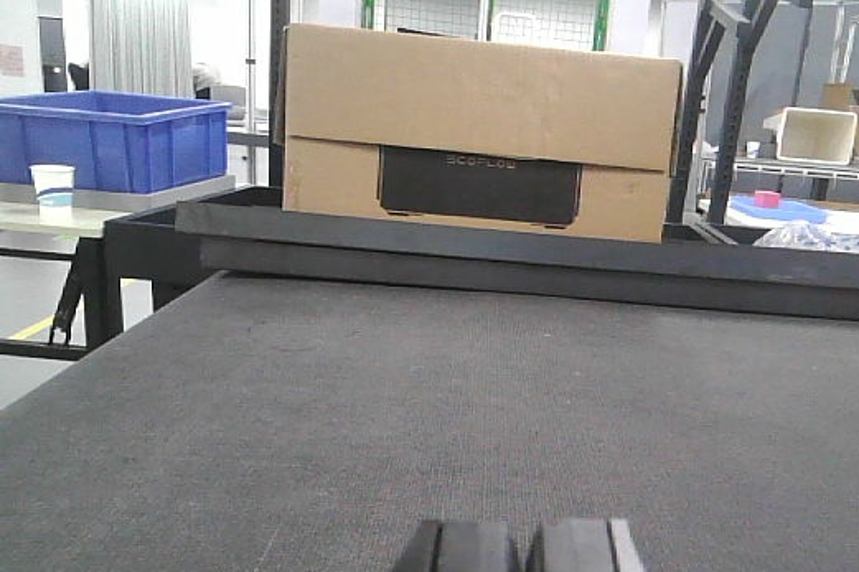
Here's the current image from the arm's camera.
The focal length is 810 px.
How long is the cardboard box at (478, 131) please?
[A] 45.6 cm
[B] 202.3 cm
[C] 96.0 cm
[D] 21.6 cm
A
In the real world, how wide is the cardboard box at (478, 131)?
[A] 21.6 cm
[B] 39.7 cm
A
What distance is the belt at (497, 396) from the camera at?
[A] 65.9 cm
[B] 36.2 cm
A
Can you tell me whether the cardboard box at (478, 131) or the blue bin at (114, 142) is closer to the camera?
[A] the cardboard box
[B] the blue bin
A
